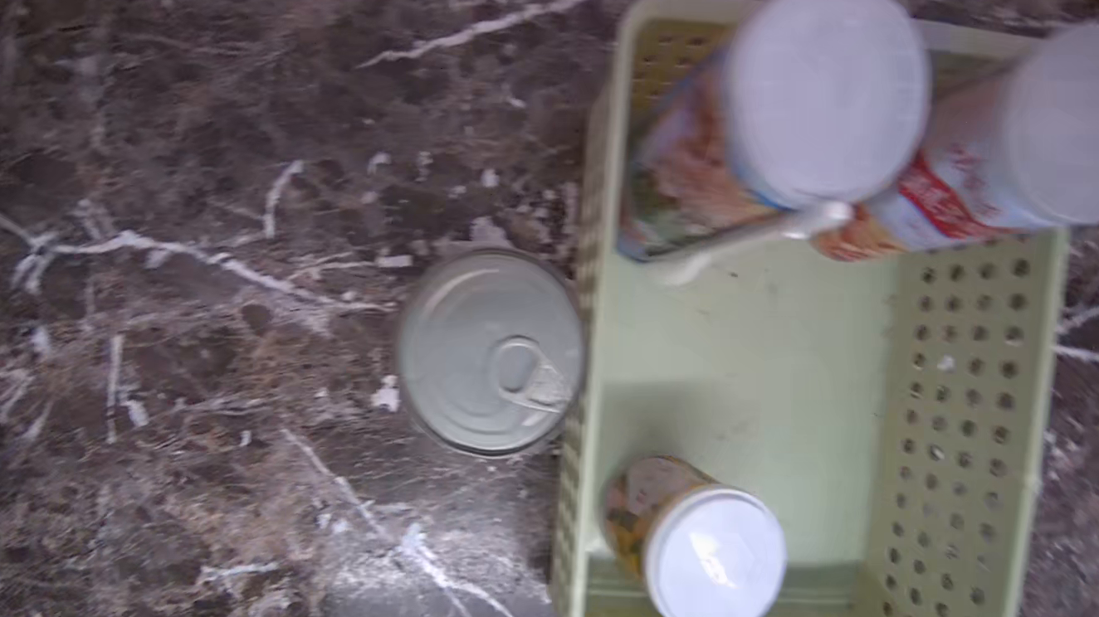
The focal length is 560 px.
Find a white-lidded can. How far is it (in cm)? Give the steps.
Location: (1049, 147)
Endpoints: (955, 92), (1033, 229)
Apparent span = √((1033 − 955)² + (229 − 92)²) = 158 px
Actual span ≈ 5.8 cm
Depth = focal length × actual span ÷ apparent span = 560 × 5.8 ÷ 158 = 20.6 cm
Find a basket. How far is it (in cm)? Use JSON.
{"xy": [850, 385], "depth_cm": 33.1}
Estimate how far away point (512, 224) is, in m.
0.311
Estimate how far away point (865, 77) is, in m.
0.174
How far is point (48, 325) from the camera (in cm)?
29.4
